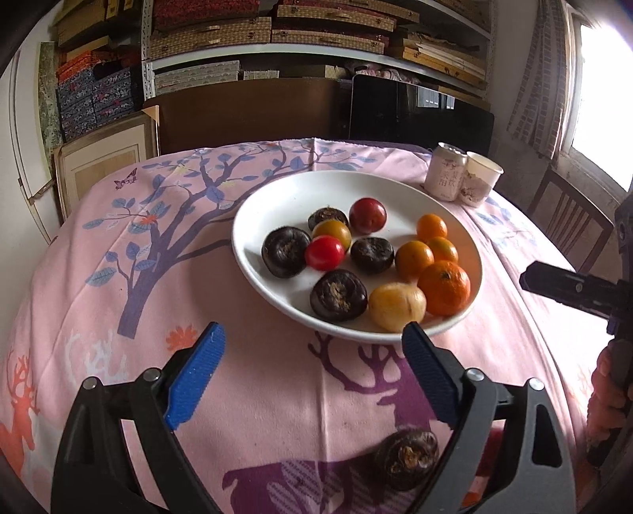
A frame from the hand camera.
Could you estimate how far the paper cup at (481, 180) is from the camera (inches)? 12.6 inches
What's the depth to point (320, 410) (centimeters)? 13.8 centimeters
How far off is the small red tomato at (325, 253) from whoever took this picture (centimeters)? 18.5 centimeters
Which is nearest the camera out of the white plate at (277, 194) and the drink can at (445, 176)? the white plate
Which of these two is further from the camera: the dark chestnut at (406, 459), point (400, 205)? point (400, 205)
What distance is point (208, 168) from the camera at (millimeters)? 385 millimeters
